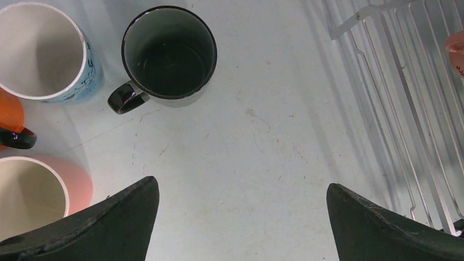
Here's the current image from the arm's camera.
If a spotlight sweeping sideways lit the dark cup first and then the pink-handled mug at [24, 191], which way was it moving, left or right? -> Left
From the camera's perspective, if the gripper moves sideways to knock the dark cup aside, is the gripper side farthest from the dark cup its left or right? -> Right
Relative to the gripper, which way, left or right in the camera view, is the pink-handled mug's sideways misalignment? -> Left
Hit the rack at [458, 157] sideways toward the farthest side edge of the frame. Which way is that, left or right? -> Left
